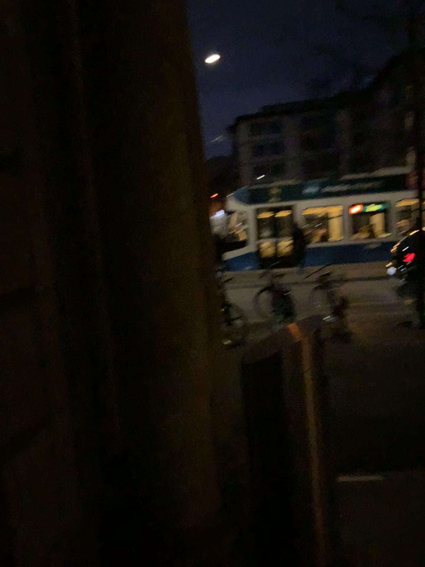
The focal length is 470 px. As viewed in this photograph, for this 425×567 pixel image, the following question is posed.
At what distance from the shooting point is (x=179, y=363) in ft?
6.27

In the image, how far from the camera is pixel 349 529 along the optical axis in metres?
2.21

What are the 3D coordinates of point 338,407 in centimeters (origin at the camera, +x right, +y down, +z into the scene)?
(112, 114, 415)

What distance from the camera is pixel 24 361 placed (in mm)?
1798

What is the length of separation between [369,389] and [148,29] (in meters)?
3.89

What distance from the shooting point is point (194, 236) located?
2.00 metres

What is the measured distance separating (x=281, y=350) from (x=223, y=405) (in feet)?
2.92

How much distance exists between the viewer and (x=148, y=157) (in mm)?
1822

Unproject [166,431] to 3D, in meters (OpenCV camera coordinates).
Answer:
(-0.18, 0.63, 1.92)

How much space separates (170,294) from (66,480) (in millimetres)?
944

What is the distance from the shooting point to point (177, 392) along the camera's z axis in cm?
192

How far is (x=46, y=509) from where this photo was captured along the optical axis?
1878 mm

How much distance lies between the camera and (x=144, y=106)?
5.93 ft

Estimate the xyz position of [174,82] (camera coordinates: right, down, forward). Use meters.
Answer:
(-0.15, -0.78, 1.90)

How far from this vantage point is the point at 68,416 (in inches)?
82.9
